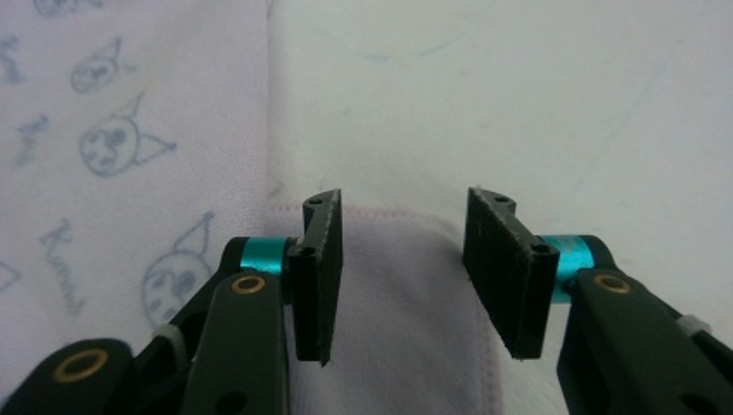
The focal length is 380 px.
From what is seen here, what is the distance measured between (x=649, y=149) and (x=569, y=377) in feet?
0.345

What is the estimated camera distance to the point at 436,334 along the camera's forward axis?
0.108 m

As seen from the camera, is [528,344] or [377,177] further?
[377,177]

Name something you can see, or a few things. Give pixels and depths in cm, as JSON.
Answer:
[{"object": "towel", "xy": [111, 156], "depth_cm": 10.6}]

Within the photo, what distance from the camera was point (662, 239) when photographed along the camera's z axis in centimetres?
12.1

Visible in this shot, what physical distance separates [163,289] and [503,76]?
0.136 m

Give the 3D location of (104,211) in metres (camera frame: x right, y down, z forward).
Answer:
(-0.069, 0.001, 0.098)

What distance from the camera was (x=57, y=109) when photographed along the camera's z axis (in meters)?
0.119

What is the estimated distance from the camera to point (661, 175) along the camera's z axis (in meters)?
0.130

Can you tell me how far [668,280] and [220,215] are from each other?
0.439 ft

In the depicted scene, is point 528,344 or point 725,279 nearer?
point 528,344

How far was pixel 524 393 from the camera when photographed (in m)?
0.102

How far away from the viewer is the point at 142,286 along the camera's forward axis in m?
0.091

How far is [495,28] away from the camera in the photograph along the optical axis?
0.511 feet

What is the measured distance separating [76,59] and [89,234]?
0.252 feet

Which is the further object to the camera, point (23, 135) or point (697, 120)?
point (697, 120)

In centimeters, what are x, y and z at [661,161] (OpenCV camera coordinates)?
(10.4, -1.6, 13.2)

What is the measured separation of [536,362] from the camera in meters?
0.104
